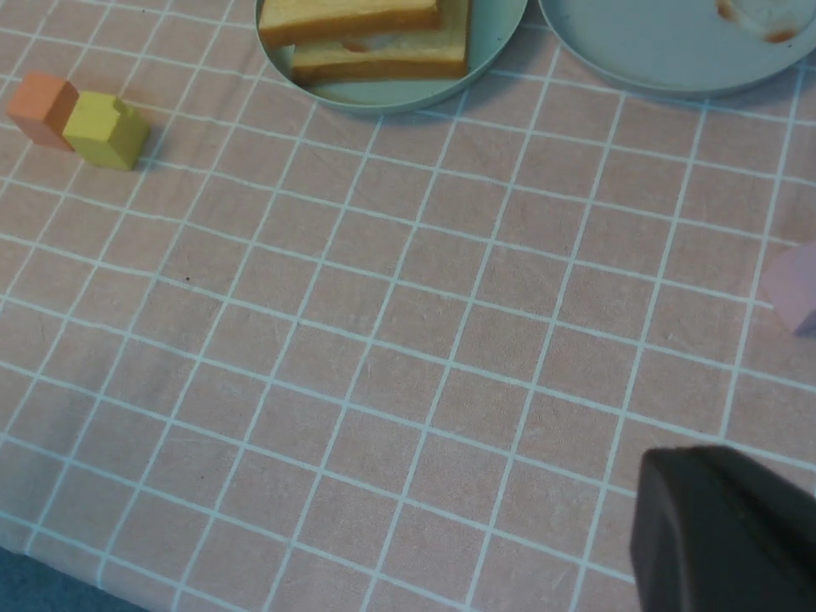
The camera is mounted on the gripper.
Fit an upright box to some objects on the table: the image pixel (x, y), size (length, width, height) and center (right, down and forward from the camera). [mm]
- yellow block: [105, 131], [38, 36, 37], [-198, -114, 514] mm
- orange block: [42, 106], [38, 36, 38], [-244, -131, 528] mm

